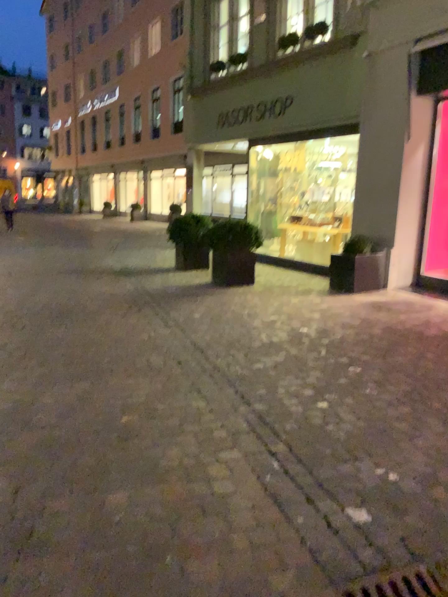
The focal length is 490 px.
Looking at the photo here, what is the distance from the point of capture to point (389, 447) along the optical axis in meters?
2.59

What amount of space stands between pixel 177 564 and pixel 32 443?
1145 millimetres

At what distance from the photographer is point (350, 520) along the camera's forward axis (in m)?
2.03

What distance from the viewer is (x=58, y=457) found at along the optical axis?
238 cm

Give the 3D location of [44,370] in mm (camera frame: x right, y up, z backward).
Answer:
(-1289, -569, -3557)

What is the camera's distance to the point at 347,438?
2.69 meters

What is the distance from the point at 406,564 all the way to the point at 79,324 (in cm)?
380

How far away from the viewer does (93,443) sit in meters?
2.54

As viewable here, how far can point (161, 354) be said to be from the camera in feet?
13.3

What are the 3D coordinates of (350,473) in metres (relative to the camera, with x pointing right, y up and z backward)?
(0.61, -0.87, -2.36)

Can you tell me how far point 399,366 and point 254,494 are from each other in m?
2.09

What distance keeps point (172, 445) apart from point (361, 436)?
1037mm

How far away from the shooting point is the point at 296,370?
3.76 meters

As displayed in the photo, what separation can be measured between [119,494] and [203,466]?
1.47 ft

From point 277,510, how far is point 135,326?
10.1 feet

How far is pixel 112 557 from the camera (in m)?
1.73

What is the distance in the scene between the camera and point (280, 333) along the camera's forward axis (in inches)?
188

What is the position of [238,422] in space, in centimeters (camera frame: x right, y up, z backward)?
(9, -76, -289)
